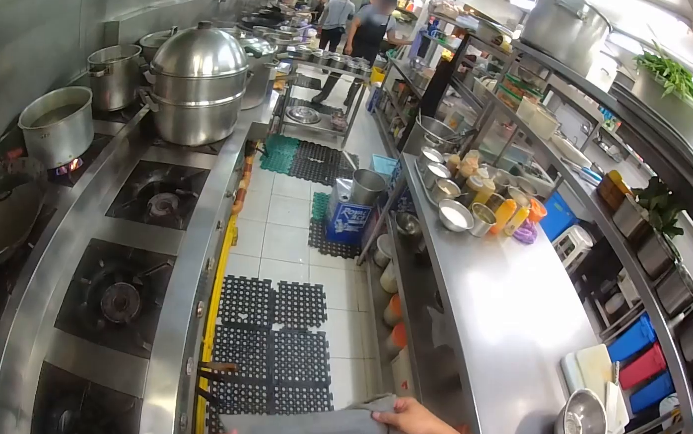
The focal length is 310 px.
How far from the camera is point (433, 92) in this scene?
1.697 metres

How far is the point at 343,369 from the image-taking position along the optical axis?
4.535 ft

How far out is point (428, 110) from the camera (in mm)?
1776

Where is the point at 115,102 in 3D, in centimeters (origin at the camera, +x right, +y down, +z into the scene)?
(-93.5, -46.4, 90.2)

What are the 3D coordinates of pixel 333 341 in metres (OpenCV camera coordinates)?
(-0.070, 0.636, 1.470)

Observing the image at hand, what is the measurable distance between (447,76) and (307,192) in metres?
1.276

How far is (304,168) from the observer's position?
8.030ft

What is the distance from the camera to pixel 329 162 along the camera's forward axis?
2.634 m

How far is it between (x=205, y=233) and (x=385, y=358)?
99.1 cm

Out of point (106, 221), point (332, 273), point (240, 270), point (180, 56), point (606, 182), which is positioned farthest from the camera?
point (332, 273)

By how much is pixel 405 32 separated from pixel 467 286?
4.838m

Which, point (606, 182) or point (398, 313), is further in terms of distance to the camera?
point (398, 313)

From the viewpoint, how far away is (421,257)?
141.0cm

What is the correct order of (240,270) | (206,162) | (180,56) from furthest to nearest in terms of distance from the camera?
(240,270), (206,162), (180,56)

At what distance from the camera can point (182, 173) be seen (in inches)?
36.86

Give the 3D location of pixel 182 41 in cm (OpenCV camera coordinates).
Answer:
(-60.0, -64.0, 85.4)

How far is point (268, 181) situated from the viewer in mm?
2202

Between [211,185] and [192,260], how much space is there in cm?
32.0

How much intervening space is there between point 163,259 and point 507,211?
1229 mm

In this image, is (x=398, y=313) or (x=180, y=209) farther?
(x=398, y=313)

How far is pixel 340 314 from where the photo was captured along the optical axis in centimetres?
162.1

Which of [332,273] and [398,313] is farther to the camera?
[332,273]

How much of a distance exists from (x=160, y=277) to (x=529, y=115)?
4.253ft
